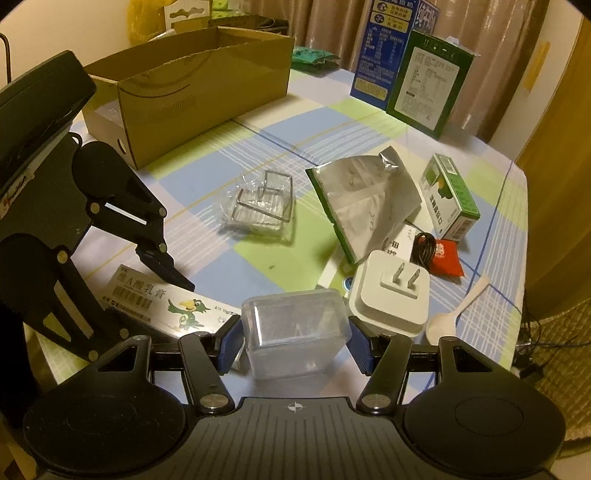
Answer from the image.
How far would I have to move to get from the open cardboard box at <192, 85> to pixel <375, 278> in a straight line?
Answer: 33.2 centimeters
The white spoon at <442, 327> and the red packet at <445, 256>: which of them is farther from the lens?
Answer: the red packet
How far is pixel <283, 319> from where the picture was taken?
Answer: 12.1 centimeters
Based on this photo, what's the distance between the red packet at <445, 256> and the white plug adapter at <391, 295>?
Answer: 12.8 centimeters
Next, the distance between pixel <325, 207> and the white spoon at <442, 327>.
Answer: 15.7 centimeters
